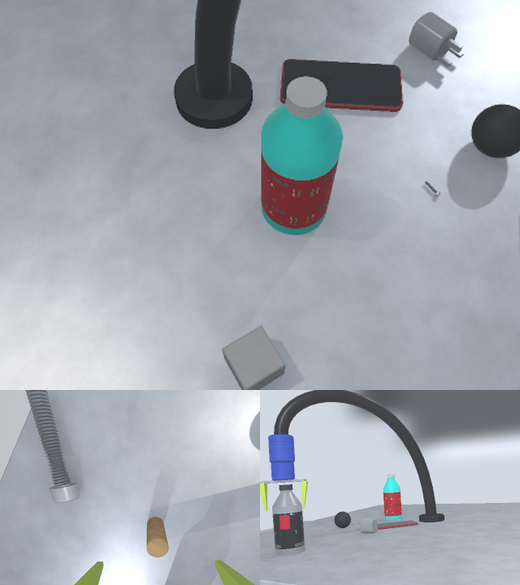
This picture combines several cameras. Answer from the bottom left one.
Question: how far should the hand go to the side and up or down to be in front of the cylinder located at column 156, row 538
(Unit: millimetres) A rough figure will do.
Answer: 0 millimeters left and 9 millimeters up, then it's aligned.

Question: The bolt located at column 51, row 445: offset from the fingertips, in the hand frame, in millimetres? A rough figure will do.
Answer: About 114 millimeters left, 102 millimeters up and 61 millimeters forward.

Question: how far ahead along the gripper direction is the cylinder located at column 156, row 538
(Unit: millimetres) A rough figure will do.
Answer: The cylinder located at column 156, row 538: 28 millimeters.

